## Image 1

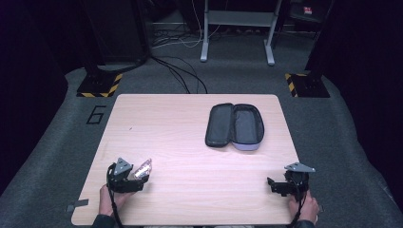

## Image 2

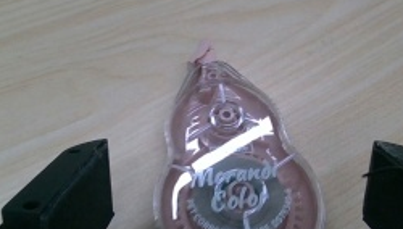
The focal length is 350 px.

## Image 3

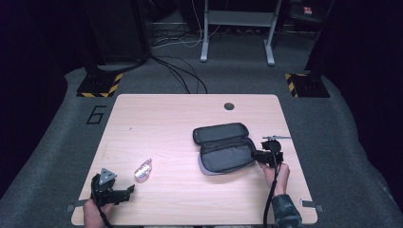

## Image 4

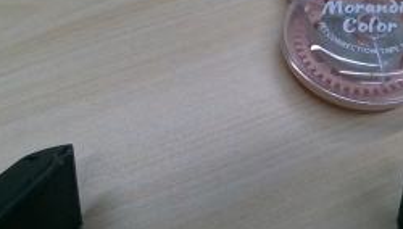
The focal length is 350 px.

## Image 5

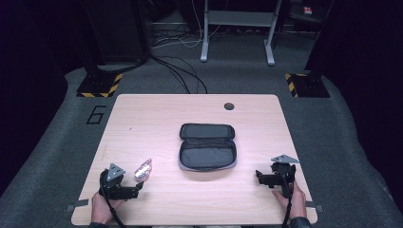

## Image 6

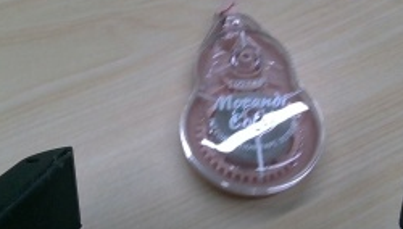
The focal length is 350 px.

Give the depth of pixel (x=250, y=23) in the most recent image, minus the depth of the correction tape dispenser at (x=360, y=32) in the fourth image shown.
54 millimetres
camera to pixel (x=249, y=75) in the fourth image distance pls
124 millimetres
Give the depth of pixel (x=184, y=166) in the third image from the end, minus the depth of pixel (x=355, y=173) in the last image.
-24 millimetres
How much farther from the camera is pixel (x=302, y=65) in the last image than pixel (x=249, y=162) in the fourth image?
53 millimetres
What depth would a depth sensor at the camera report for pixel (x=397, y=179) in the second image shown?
81 millimetres
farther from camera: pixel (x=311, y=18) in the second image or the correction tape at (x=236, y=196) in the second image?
Pixel (x=311, y=18) in the second image
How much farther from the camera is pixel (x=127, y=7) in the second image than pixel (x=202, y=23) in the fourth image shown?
39 millimetres
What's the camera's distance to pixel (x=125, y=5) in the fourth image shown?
143 millimetres
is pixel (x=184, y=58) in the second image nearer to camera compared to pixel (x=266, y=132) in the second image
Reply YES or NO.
NO
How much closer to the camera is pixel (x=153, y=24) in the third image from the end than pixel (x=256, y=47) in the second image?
24 millimetres
